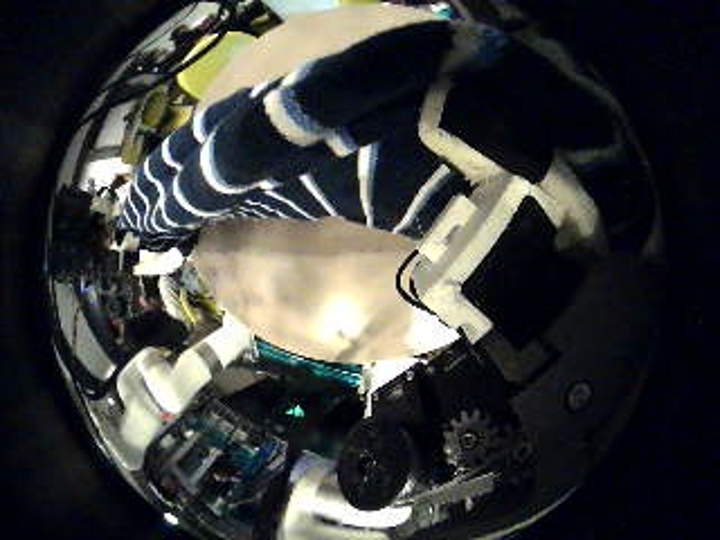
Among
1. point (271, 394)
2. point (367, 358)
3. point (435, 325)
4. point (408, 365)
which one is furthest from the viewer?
point (271, 394)

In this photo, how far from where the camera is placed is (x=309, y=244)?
25.9cm

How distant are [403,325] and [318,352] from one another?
0.574 feet

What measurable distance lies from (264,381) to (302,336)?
1.124 feet

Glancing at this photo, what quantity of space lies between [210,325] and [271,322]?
1562 millimetres

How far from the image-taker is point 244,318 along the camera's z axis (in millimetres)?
343

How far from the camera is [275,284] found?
0.29 metres

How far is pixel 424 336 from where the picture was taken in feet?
0.81

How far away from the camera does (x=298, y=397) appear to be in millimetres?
352

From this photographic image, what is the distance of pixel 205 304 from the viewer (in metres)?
1.31

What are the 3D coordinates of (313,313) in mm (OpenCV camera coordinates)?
(-70, 85, 287)

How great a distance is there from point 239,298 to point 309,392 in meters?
0.30

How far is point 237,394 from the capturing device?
0.34m

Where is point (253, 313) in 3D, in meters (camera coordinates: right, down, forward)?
(-0.220, 0.105, 0.330)

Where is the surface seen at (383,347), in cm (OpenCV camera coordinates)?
(5.0, 13.9, 26.9)

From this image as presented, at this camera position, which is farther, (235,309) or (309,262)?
(235,309)

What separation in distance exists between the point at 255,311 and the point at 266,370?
27.6 cm

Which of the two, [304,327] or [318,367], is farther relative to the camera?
[318,367]

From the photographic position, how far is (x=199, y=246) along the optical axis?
33.6cm

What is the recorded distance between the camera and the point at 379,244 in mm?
233

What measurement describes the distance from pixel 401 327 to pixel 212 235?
43.4cm

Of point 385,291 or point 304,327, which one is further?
point 304,327

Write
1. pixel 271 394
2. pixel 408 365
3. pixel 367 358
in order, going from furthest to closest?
pixel 271 394
pixel 408 365
pixel 367 358
